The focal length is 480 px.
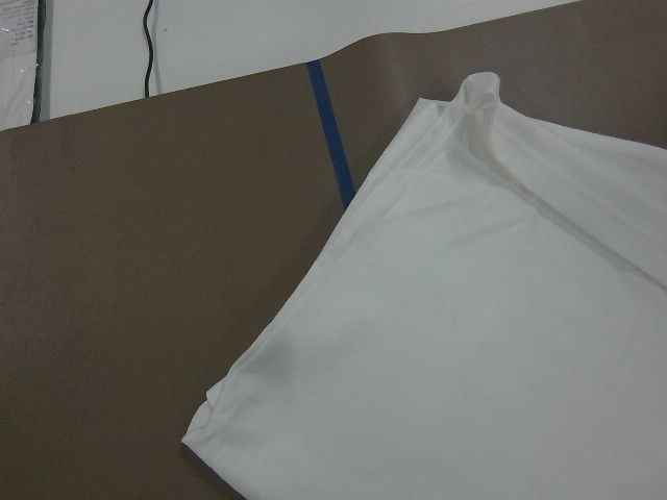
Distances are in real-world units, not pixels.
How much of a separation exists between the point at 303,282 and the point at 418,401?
10.1 centimetres

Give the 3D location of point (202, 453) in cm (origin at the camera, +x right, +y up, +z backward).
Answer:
(-7.7, -11.8, -28.4)

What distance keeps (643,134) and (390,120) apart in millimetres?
174

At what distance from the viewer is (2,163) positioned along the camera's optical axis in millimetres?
360

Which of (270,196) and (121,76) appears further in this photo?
(121,76)

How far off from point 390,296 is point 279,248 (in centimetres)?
8.0

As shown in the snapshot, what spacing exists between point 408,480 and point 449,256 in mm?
136

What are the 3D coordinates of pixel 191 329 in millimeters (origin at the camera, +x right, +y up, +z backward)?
(-91, -49, -310)

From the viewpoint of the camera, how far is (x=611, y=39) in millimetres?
359

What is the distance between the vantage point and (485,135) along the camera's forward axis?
339mm

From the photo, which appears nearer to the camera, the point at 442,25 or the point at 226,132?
the point at 226,132

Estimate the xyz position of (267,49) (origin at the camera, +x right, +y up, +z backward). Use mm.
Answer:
(-63, 192, -458)

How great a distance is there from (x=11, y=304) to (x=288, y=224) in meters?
0.193

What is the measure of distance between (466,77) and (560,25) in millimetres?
85

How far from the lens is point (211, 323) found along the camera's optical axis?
0.311 metres

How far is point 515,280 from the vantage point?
0.305 metres

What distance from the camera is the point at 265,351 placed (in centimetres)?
30.2

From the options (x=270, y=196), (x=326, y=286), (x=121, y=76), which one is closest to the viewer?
(x=326, y=286)

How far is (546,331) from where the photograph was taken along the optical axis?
29.3 cm

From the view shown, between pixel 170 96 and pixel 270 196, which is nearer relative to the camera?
pixel 270 196

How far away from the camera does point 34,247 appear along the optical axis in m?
0.336

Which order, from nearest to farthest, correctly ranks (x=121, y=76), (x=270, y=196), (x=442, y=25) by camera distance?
1. (x=270, y=196)
2. (x=442, y=25)
3. (x=121, y=76)

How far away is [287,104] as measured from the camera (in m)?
0.359
